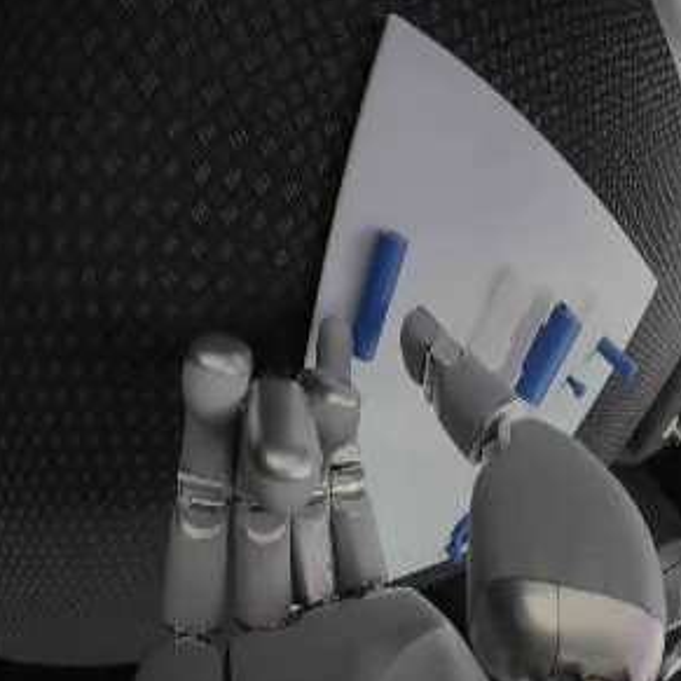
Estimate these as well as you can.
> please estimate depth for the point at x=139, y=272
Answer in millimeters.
Around 124mm.
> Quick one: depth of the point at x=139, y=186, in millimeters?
I'd say 111mm.
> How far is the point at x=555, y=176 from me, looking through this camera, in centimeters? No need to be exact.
16cm or so.
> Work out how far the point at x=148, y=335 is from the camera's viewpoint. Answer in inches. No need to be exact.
The camera is 5in from the point at x=148, y=335.
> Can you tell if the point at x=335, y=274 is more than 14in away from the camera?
No.
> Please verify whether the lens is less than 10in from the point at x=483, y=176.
Yes.
